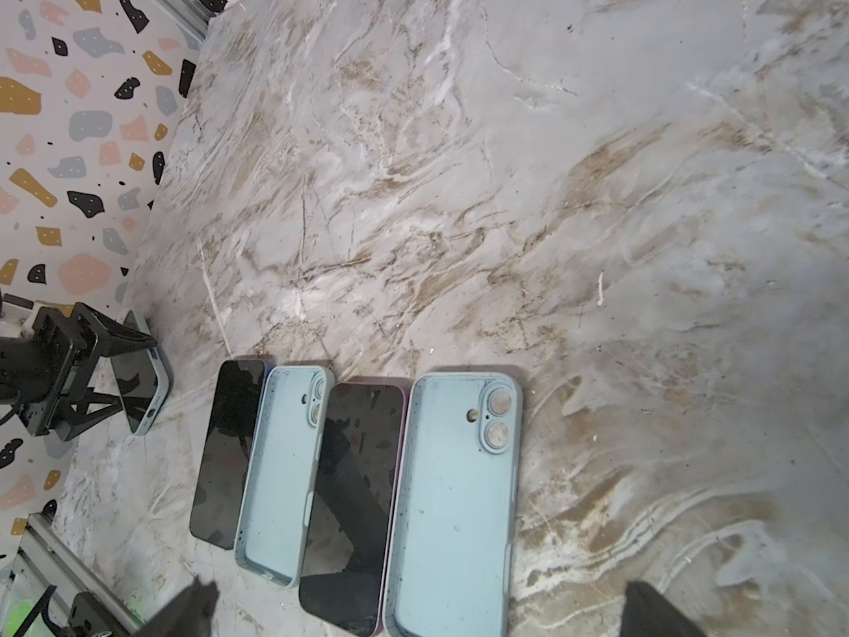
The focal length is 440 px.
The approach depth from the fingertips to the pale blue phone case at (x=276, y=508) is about 0.192m.
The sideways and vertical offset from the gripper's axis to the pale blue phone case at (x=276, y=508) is 0.105m to the left and 0.163m down.
